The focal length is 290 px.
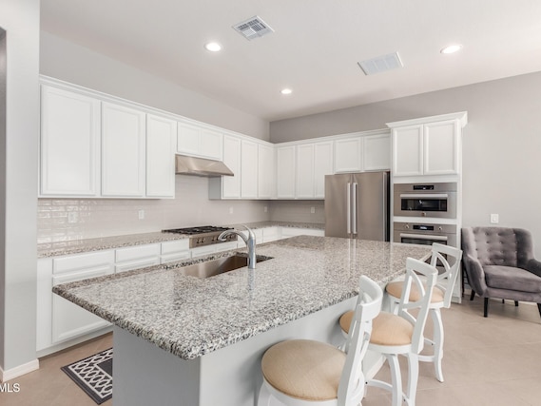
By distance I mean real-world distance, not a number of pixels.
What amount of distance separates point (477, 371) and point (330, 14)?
3.21 meters

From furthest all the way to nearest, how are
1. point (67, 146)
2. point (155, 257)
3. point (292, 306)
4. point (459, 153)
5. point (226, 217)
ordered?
point (226, 217) → point (459, 153) → point (155, 257) → point (67, 146) → point (292, 306)

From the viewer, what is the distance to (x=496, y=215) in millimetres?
4133

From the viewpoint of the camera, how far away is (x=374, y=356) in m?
2.12

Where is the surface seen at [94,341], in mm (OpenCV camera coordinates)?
(-1673, 1319, 2659)

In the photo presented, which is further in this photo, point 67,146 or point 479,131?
point 479,131

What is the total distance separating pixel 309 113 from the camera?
18.1 feet

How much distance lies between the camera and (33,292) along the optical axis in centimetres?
217

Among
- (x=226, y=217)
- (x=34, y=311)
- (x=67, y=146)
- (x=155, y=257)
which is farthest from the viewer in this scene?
(x=226, y=217)

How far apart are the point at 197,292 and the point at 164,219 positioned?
287cm

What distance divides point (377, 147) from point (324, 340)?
3.54m

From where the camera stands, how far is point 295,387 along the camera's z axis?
3.55 feet

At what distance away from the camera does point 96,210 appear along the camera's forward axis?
124 inches

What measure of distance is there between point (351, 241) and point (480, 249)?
7.45 feet

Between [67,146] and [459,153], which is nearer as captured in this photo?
[67,146]

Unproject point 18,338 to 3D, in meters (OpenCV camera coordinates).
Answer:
(-1.92, 1.04, 2.10)

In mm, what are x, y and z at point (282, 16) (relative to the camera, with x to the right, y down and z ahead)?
(106, -1658, 2573)

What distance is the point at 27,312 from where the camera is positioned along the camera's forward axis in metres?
2.14

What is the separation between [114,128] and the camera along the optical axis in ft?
9.81

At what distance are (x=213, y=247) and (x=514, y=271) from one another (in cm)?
366

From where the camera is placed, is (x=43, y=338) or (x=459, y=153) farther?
(x=459, y=153)

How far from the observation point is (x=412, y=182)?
4092 mm

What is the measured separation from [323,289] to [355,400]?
44 cm
